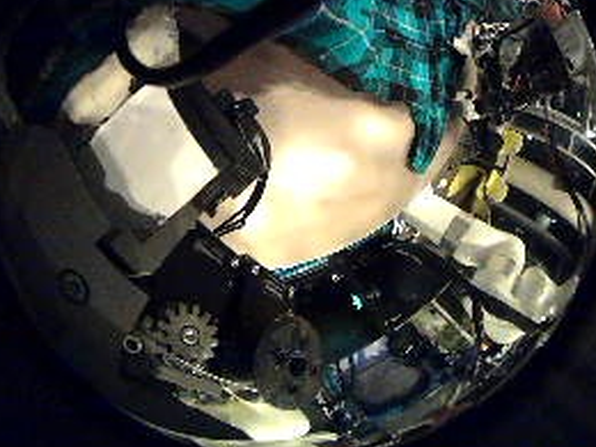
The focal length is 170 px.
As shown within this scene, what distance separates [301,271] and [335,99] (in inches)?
13.64

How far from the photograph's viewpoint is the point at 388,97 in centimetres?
14.2

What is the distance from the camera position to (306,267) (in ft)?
1.286

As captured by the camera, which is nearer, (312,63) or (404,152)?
(312,63)

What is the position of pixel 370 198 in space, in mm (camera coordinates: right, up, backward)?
(99, 29, -231)

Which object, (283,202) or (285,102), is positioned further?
(283,202)

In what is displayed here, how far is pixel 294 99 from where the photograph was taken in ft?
0.385

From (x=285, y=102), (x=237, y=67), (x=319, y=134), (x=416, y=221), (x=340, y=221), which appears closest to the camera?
(x=237, y=67)

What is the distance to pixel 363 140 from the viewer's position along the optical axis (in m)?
0.168

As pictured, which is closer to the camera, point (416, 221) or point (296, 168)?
point (296, 168)

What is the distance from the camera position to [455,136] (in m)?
0.240

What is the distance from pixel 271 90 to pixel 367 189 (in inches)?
6.69

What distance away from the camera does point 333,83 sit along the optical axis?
0.117m

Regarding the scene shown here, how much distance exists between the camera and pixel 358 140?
0.543ft

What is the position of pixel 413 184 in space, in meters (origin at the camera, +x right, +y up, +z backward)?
(0.195, 0.050, -0.258)

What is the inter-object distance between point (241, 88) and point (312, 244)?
0.669 ft

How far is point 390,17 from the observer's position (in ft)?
0.255

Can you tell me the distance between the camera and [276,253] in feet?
0.764

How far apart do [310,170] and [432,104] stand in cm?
21.1

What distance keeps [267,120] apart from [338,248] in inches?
8.46

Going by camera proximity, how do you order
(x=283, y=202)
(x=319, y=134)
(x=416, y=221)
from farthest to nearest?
(x=416, y=221) → (x=283, y=202) → (x=319, y=134)

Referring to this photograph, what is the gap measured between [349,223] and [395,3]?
29.1 centimetres

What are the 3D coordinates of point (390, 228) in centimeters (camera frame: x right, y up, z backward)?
(23.5, -2.6, -43.2)
